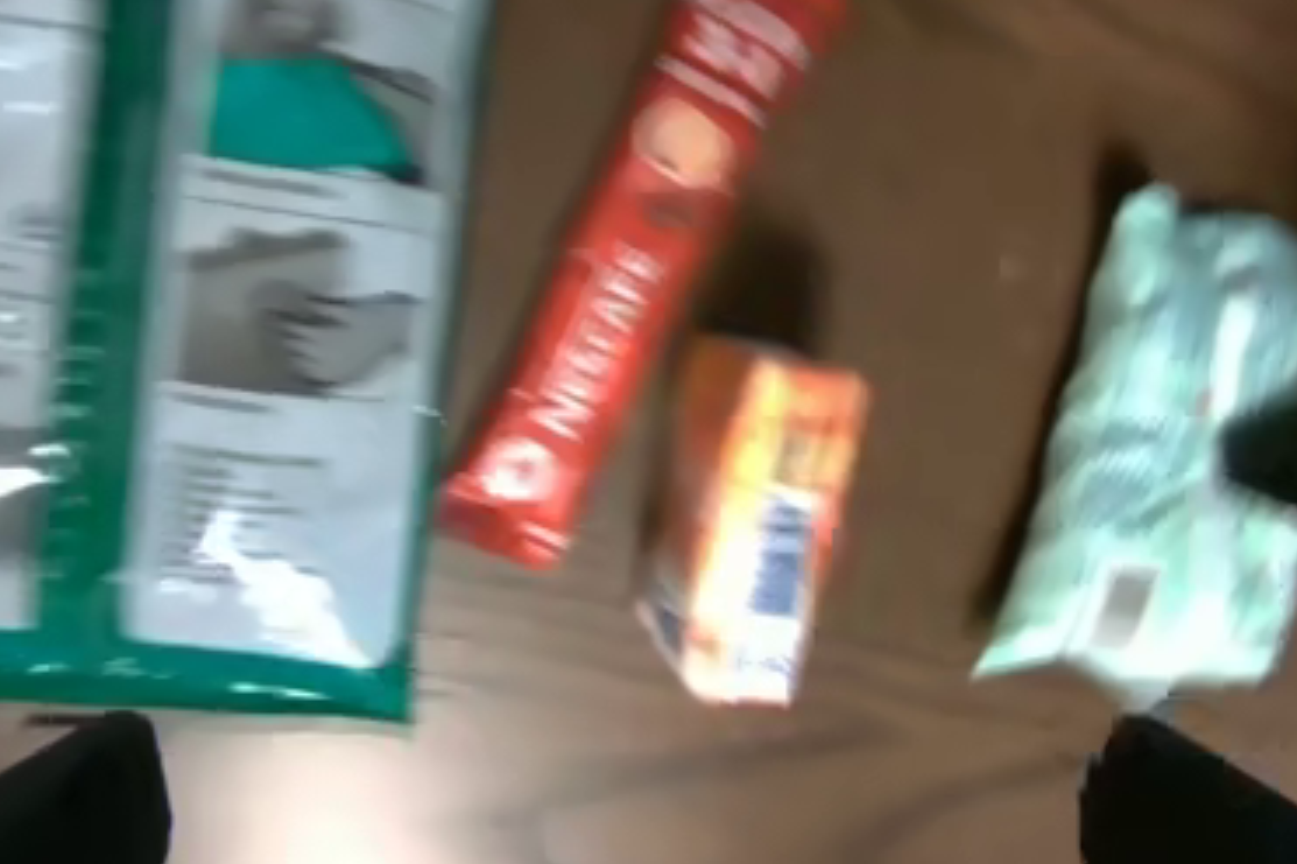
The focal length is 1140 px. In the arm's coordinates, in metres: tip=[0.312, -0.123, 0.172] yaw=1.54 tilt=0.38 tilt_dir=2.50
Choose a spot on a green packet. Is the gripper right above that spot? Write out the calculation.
Green packet: pixel (1183, 445)
Where the gripper would land: (446, 413)
Error right in the picture ≈ 0.190 m
Error up in the picture ≈ -0.012 m
Picture right, in the arm's axes = (cos(yaw), sin(yaw)) = (cos(1.54), sin(1.54)) = (0.031, 1.000)
Picture up, in the arm's axes = (-sin(yaw), cos(yaw)) = (-1.000, 0.031)
Move = error right · picture right + error up · picture up = 0.190 · (0.031, 1.000) + (-0.012) · (-1.000, 0.031) = (0.018, 0.190) m
Goal = tip + move = (0.312, -0.123) + (0.018, 0.190) = (0.330, 0.067) m
Distance to move = √(0.018² + 0.190²) = 0.191 m
Lined up (within 0.02 m)? 0.191 ≥ 0.02, so no
